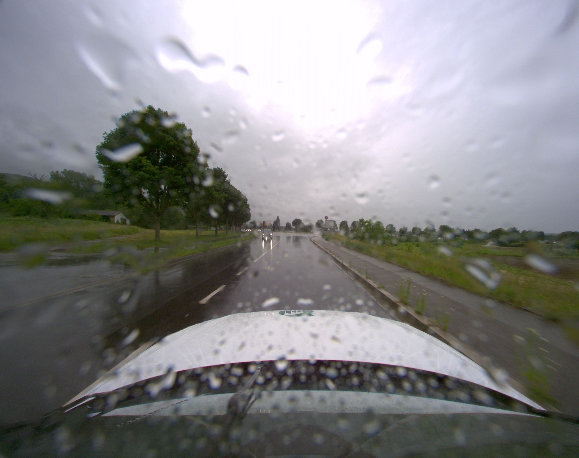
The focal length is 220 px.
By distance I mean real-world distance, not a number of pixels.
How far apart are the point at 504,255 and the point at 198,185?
246ft

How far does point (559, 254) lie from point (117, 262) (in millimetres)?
96652

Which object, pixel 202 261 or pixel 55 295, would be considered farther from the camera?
pixel 202 261

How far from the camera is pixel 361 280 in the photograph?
618 centimetres

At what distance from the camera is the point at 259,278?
689 cm

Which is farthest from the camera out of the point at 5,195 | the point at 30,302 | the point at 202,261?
the point at 5,195

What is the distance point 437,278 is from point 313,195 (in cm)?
3381

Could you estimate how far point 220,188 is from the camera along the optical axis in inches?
1195

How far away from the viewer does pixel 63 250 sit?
13677 mm

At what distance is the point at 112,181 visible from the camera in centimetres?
1825

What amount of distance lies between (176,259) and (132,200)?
12.7 metres

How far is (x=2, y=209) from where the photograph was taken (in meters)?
60.2

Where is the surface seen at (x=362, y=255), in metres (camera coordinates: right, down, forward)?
(3.83, 1.51, 11.95)

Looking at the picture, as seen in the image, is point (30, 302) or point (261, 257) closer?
point (30, 302)

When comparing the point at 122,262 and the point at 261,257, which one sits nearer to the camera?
the point at 122,262

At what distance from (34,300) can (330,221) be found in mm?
36496

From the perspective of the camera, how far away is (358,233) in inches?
1073

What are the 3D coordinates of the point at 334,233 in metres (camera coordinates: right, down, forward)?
(7.42, 1.02, 38.85)

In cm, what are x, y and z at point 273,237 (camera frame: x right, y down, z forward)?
(-389, 190, 4172)

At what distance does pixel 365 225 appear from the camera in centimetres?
2894

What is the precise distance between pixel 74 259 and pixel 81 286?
9.65m

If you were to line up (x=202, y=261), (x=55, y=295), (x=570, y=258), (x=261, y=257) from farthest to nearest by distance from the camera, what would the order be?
(x=570, y=258) > (x=202, y=261) > (x=261, y=257) > (x=55, y=295)

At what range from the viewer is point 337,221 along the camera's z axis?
38.9 meters
